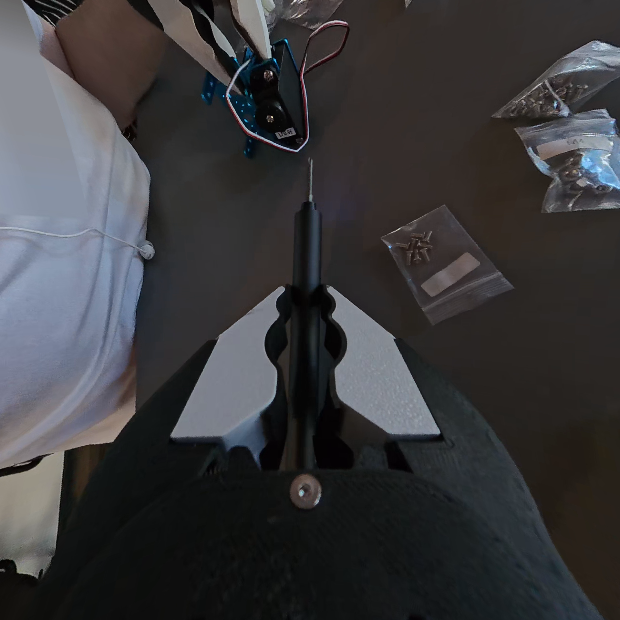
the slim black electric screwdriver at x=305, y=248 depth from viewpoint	147 millimetres
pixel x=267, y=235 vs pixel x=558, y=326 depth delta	81 millimetres
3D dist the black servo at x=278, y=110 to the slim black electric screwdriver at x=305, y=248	99 millimetres
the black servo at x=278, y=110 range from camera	170 millimetres
